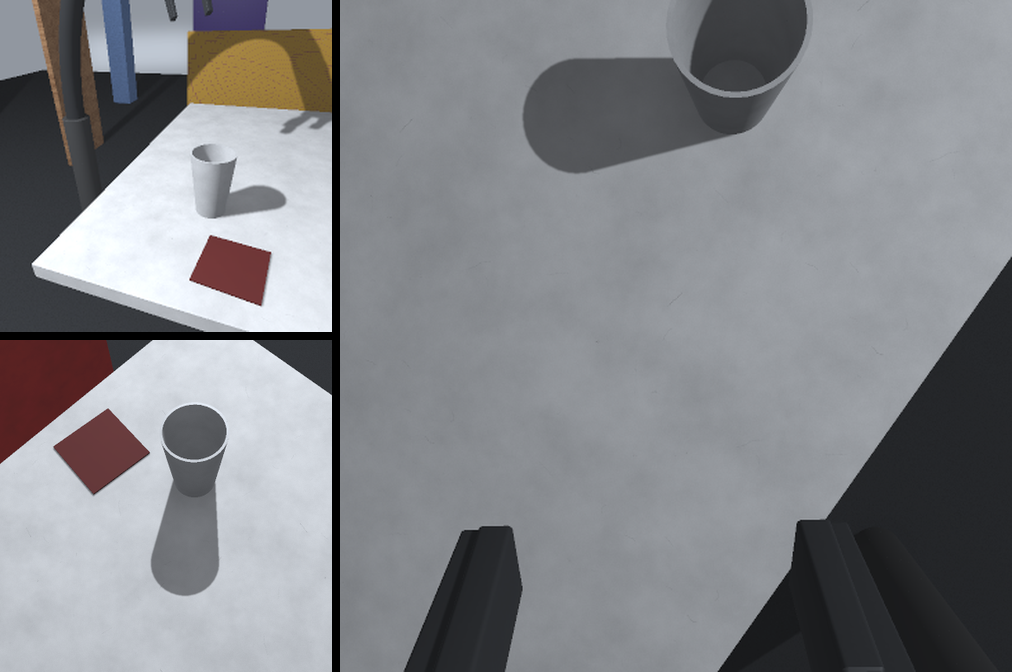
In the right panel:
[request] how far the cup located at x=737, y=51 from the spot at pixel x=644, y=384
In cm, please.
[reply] about 24.2 cm
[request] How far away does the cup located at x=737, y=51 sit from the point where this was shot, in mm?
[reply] about 413 mm
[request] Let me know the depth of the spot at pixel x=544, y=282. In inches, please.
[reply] about 17.6 in
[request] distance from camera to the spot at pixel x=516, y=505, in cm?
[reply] about 46.0 cm
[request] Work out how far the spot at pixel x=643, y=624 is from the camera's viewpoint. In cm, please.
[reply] about 45.9 cm
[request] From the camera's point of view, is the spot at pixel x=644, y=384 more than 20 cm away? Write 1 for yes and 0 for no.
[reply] 1
